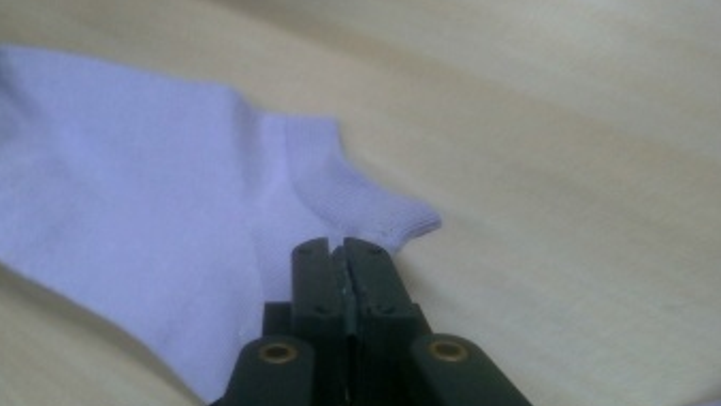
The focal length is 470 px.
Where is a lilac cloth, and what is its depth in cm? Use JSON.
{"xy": [103, 172], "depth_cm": 16.1}
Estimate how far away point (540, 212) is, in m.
0.137
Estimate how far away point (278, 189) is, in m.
0.143
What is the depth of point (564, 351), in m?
0.124
